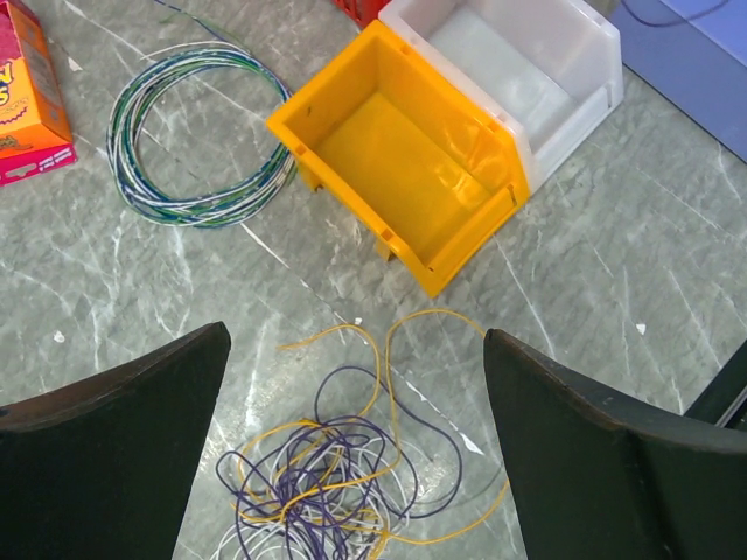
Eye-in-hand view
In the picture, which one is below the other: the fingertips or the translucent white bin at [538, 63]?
The fingertips appear below the translucent white bin at [538, 63] in the picture.
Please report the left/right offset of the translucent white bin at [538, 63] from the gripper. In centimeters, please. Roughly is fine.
Best guess: 15 cm to the right.
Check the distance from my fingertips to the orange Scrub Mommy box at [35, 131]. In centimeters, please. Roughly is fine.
About 39 cm straight-line.
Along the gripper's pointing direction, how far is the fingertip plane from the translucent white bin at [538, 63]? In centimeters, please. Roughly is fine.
Approx. 34 cm.
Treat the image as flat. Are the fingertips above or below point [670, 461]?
In the image, the fingertips are above point [670, 461].
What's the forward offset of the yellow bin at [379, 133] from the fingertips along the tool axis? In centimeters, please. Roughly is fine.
Still 29 cm.
